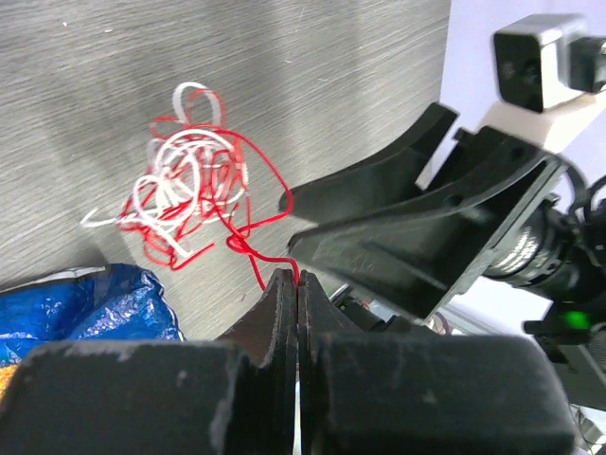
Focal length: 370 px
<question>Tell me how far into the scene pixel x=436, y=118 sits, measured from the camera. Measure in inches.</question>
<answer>8.9in</answer>
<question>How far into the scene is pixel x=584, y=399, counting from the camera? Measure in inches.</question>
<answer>9.4in</answer>
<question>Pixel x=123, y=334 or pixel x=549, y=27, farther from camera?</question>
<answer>pixel x=123, y=334</answer>
